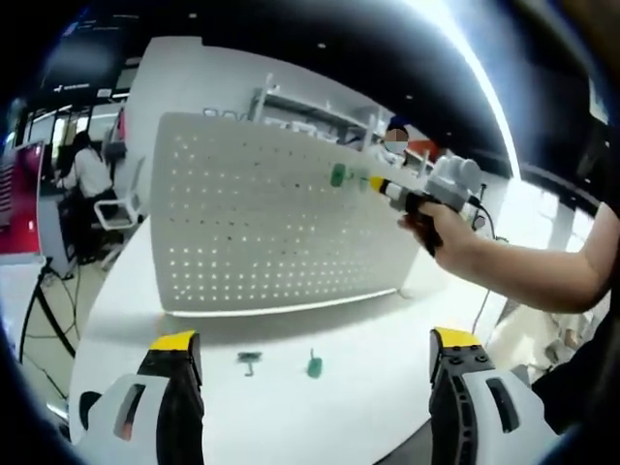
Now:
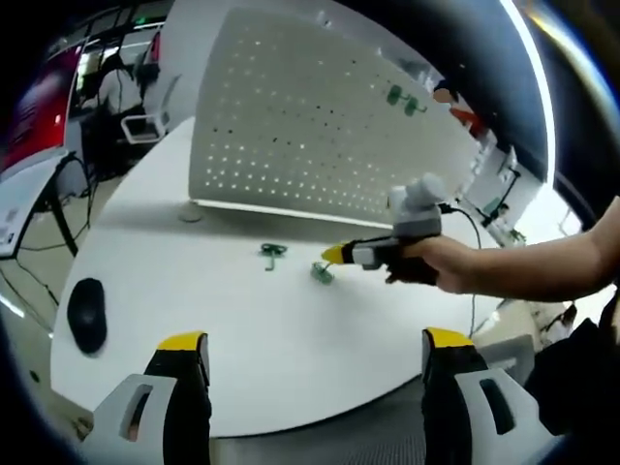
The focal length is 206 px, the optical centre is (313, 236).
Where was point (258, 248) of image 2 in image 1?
[235, 356]
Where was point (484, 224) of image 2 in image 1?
hidden
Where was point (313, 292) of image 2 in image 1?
[294, 388]
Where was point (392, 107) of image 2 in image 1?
[339, 187]
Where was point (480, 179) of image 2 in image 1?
hidden
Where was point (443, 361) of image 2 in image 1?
on the gripper
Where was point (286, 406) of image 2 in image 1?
out of view
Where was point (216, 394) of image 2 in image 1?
out of view
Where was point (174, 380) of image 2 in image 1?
on the gripper
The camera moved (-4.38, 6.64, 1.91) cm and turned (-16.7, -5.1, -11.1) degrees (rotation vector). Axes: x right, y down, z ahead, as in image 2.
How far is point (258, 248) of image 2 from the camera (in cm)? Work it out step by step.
Match in image 1: (235, 356)
Lens distortion: too large to triangulate
Depth by eye ~ 33.9 cm
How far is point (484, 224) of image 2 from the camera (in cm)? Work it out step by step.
Match in image 1: hidden, so can't triangulate
Depth by eye ~ 181.3 cm
